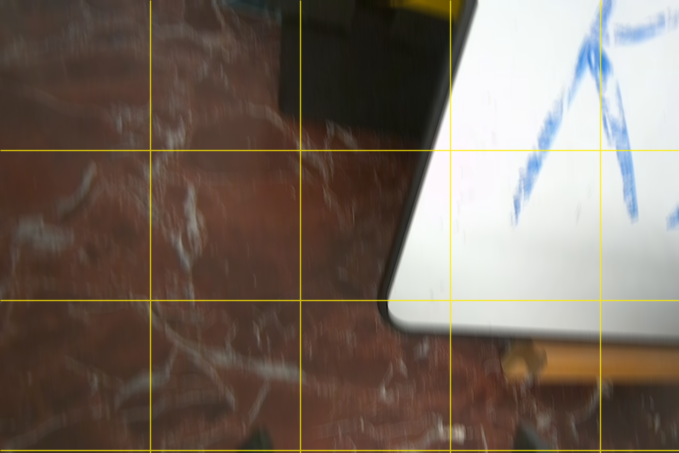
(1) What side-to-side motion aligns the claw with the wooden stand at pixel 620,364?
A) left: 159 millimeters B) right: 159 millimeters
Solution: B
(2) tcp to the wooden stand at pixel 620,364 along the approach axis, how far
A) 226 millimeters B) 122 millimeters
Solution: B
